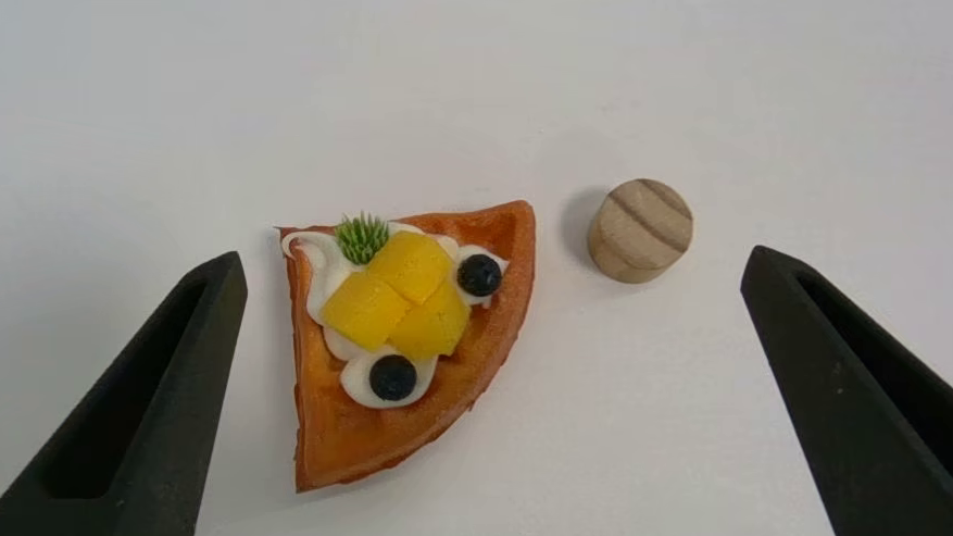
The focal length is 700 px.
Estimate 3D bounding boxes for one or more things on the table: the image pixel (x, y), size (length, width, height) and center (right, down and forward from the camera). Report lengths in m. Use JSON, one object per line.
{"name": "wooden cylinder", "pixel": [642, 227], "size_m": [0.033, 0.031, 0.021], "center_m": [0.056, -0.011, 0.249]}

